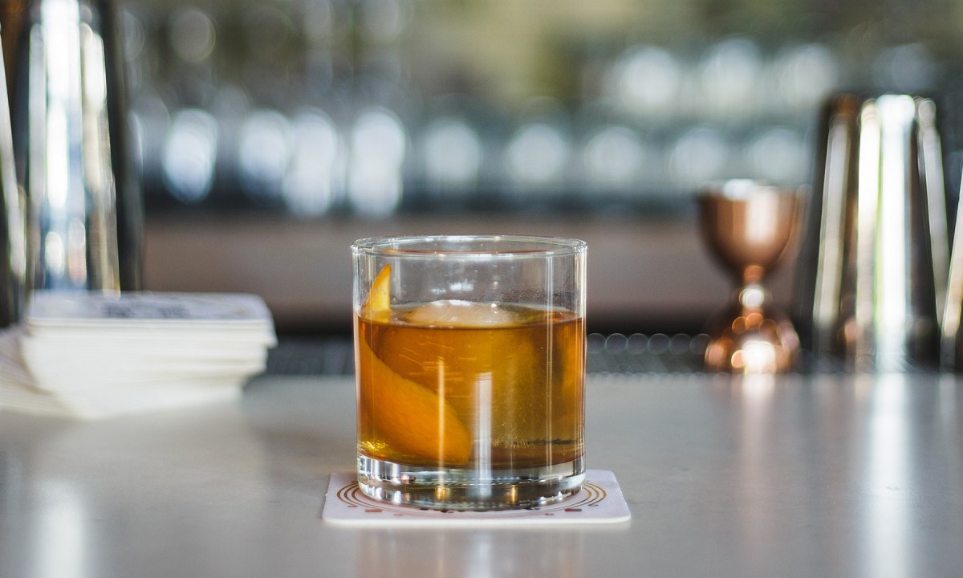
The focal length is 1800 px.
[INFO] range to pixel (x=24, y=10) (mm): 974
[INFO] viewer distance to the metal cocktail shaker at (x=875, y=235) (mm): 1073
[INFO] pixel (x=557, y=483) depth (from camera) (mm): 635
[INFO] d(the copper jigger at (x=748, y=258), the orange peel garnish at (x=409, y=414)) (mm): 436
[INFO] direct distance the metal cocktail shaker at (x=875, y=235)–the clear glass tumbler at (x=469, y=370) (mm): 514
